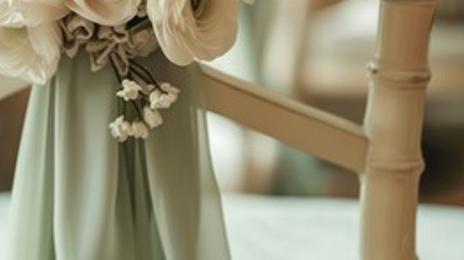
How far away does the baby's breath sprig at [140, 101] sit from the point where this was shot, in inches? about 38 inches
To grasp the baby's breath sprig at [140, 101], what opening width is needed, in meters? about 0.03 meters
